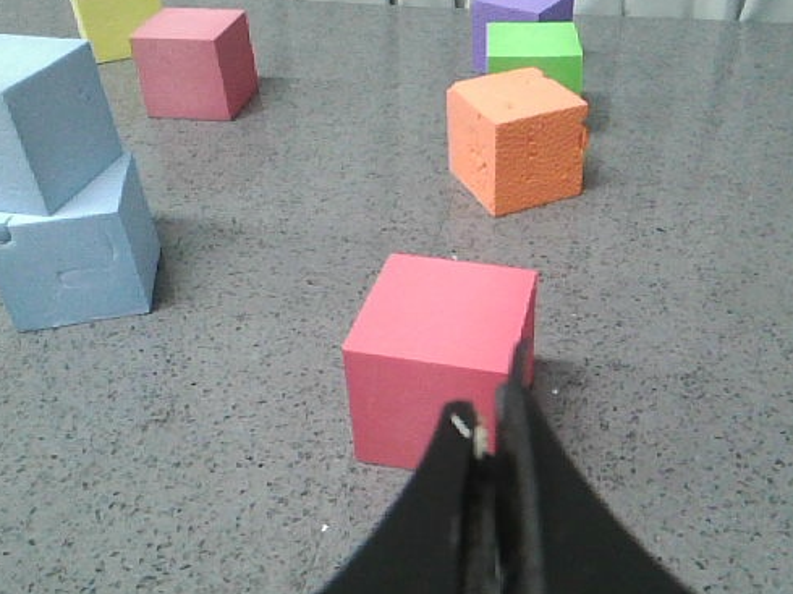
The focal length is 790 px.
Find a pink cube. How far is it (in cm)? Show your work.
Location: (193, 50)
Edge pixels: (136, 63), (254, 63)
Size in pixels = 254 - 136 = 118 px
Real size ≈ 8.2 cm
Depth = focal length * real size / size in pixels = 790 * 8.2 / 118 = 54.9 cm
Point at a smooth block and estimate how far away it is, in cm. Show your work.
Location: (41, 135)
Edge pixels: (43, 38), (43, 214)
Size in pixels = 214 - 38 = 176 px
Real size ≈ 8.2 cm
Depth = focal length * real size / size in pixels = 790 * 8.2 / 176 = 36.8 cm
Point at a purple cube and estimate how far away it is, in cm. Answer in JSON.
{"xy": [512, 0], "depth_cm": 60.2}
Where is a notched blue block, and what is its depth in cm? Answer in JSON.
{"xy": [81, 264], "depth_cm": 37.1}
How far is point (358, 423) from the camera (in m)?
0.303
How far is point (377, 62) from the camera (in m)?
0.660
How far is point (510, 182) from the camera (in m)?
0.455
